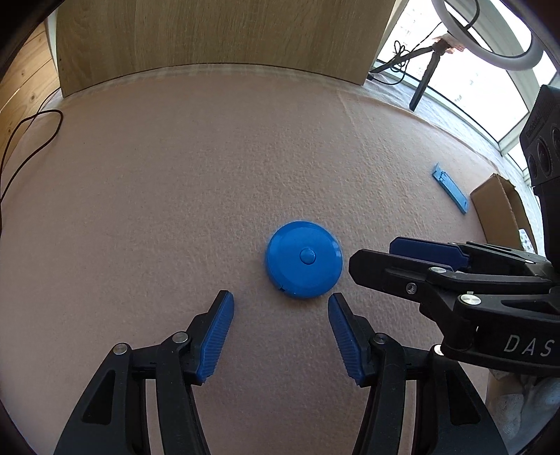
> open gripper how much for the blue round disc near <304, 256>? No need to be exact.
~5 centimetres
